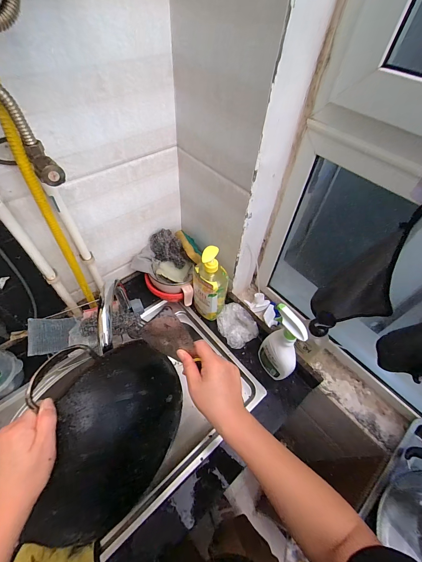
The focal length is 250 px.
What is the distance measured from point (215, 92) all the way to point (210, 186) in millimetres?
192

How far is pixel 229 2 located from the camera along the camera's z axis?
1.200 ft

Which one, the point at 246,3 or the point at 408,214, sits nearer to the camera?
the point at 246,3

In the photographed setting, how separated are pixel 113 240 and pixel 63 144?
10.55 inches

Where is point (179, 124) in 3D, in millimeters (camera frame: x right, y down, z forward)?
(-72, -362, 588)

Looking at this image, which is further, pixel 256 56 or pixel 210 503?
pixel 210 503

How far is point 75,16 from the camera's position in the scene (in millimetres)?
376

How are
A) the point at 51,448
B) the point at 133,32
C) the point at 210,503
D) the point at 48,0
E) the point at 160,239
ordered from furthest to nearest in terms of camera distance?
1. the point at 160,239
2. the point at 210,503
3. the point at 133,32
4. the point at 48,0
5. the point at 51,448

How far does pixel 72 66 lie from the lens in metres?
0.412

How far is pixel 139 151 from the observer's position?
1.887 feet

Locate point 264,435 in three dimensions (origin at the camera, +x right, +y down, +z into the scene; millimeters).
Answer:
(71, 206, 338)

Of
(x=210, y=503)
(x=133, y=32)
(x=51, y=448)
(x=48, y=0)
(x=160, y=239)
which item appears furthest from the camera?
(x=160, y=239)

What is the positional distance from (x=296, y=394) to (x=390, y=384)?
251mm

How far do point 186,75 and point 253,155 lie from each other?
0.714ft

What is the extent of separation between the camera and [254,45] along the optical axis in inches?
14.63

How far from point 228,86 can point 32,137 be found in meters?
0.326

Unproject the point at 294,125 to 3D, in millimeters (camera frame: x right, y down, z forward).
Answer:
(157, -291, 478)

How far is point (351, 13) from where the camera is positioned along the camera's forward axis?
34.9cm

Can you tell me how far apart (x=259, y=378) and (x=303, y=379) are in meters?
0.117

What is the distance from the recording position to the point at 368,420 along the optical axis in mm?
648

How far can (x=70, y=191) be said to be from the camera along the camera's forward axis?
0.539 metres

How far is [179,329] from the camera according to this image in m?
0.380

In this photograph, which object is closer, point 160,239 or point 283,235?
point 283,235
